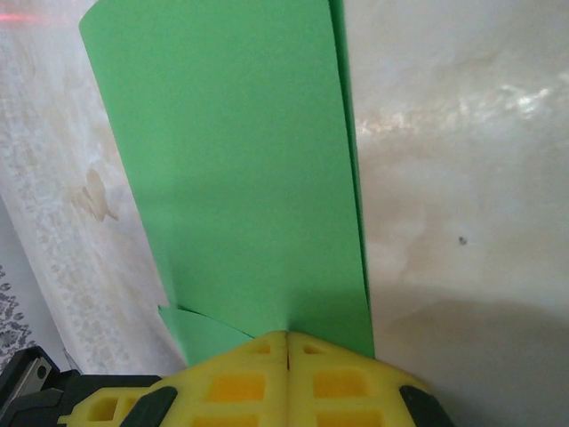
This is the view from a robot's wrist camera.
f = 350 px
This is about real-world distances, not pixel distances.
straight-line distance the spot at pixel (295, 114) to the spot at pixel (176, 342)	13 cm
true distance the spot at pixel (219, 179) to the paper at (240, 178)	1 cm
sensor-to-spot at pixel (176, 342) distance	16 cm
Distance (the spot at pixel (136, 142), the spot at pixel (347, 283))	9 cm
